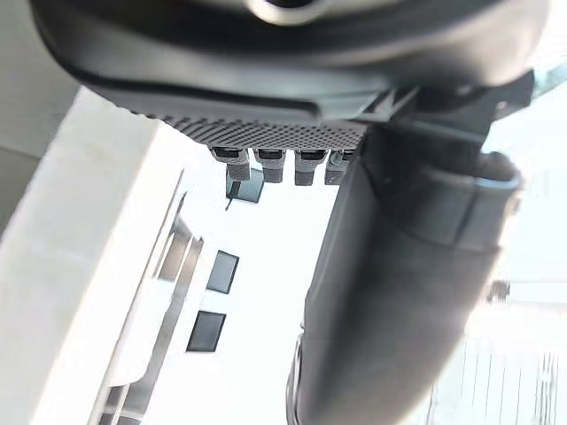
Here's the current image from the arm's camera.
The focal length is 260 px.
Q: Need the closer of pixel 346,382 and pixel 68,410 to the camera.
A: pixel 346,382
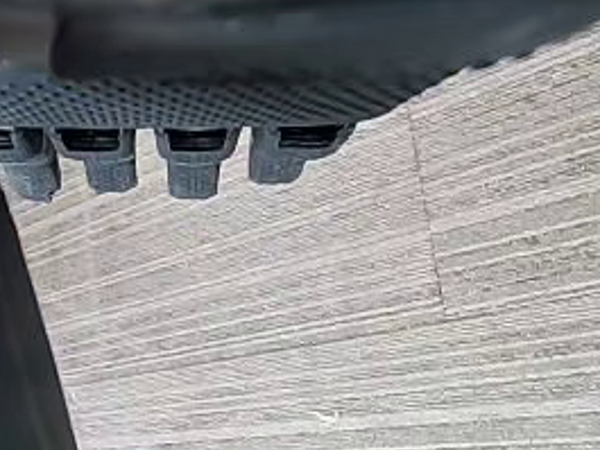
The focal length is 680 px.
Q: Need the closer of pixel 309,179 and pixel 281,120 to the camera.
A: pixel 281,120
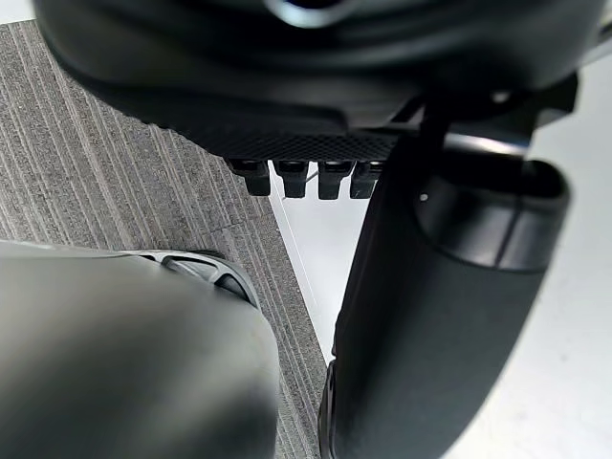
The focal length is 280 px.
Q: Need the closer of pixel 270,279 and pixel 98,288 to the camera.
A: pixel 98,288
